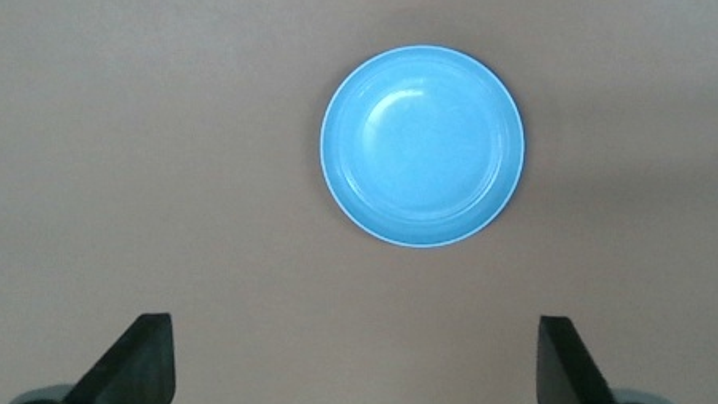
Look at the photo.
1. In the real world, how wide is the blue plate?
20 cm
